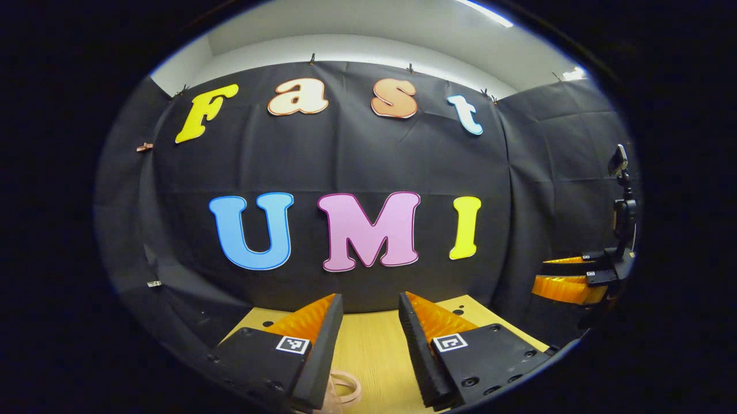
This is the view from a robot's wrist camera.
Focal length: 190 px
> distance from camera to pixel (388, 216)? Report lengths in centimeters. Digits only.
66.2
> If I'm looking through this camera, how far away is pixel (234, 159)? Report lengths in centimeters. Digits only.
52.1
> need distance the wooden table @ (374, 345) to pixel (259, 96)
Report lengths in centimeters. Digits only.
122.6
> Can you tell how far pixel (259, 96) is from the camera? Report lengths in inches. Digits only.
20.6
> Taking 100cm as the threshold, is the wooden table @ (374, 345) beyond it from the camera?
Nope
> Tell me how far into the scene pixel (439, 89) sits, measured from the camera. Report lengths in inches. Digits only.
27.8
